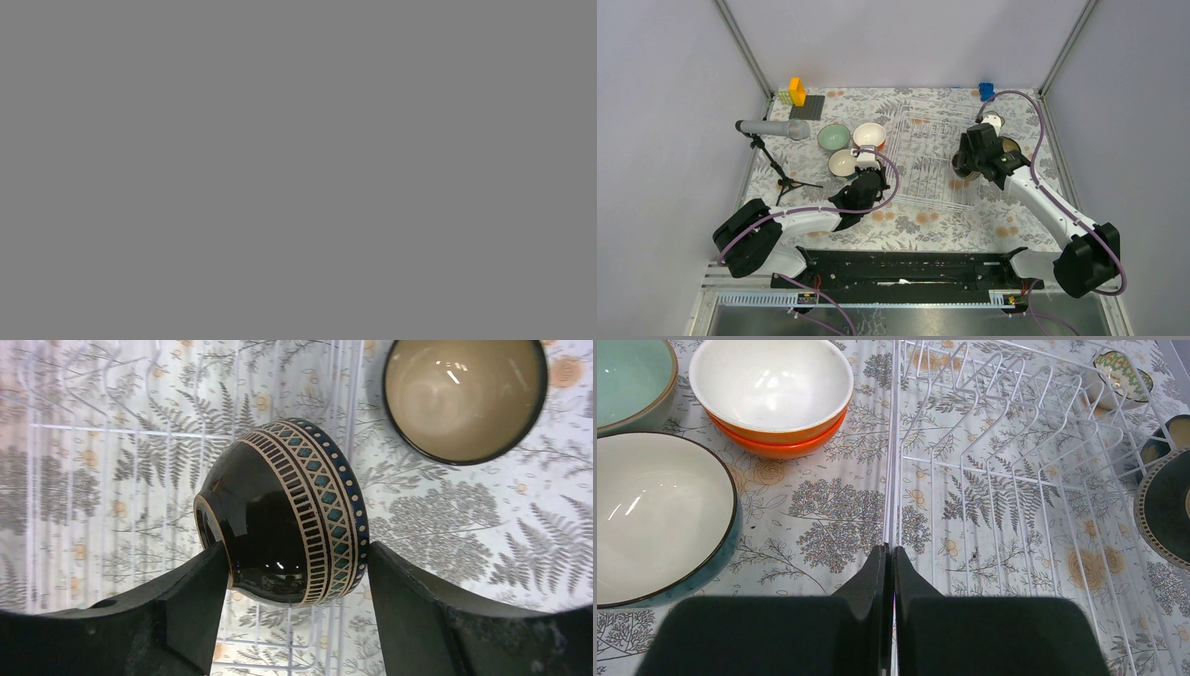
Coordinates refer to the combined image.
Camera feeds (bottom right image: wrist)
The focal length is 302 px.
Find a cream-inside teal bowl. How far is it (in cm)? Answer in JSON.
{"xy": [657, 515], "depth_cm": 23.4}
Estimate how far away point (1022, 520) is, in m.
0.322
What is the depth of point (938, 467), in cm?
32.5
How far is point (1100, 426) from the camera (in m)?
0.422
